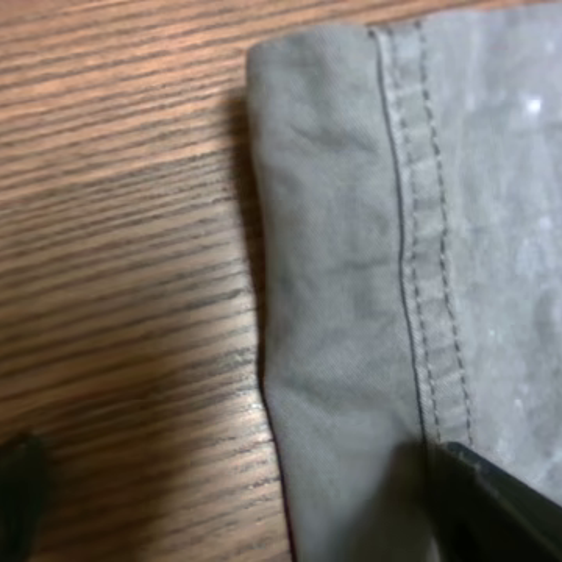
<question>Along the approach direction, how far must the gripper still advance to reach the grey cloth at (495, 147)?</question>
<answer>0.032 meters</answer>
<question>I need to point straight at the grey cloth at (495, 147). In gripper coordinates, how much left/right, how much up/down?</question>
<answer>Right: 0.052 meters / up: 0.052 meters</answer>
